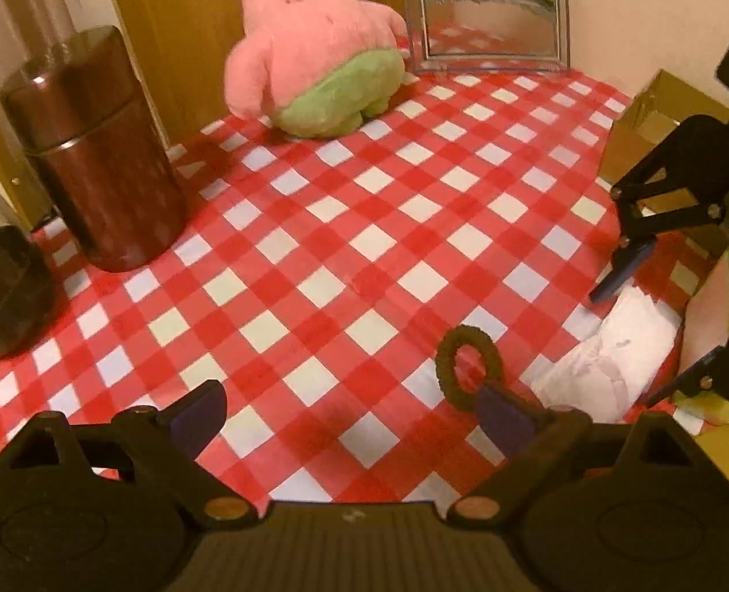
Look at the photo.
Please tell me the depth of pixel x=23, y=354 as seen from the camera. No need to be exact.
28cm

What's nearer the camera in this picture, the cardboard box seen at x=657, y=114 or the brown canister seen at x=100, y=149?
the brown canister

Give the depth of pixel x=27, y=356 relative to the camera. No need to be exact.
28cm

